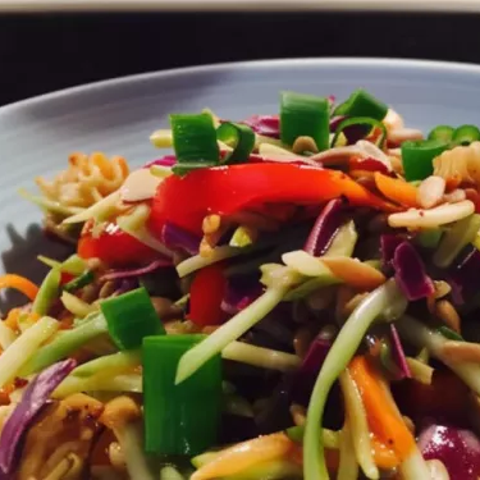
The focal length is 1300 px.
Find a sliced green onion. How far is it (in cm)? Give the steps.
Location: (179, 401)
Opposite edges: (172, 336), (186, 453)
Size in the image = √((186 − 172)² + (453 − 336)²) = 118 px
Real size ≈ 2.1 cm
Distance = focal length × real size / size in the image = 1300 × 2.1 / 118 = 23.1 cm
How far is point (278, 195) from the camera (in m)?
0.240
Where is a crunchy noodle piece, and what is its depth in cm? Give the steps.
Location: (85, 179)
Opposite edges: (42, 192), (127, 165)
Size in the image = √((127 − 42)² + (192 − 165)²) = 89 px
Real size ≈ 2.0 cm
Distance = focal length × real size / size in the image = 1300 × 2.0 / 89 = 29.2 cm
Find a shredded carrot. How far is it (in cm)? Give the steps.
Location: (382, 408)
Opposite edges: (355, 359), (406, 457)
Size in the image = √((406 − 355)² + (457 − 359)²) = 110 px
Real size ≈ 1.9 cm
Distance = focal length × real size / size in the image = 1300 × 1.9 / 110 = 22.5 cm
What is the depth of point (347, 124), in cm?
27.4
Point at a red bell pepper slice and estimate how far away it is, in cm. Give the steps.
Location: (251, 191)
Opposite edges: (154, 199), (394, 206)
Size in the image = √((394 − 154)² + (206 − 199)²) = 240 px
Real size ≈ 4.5 cm
Distance = focal length × real size / size in the image = 1300 × 4.5 / 240 = 24.4 cm
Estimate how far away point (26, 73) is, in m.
0.392
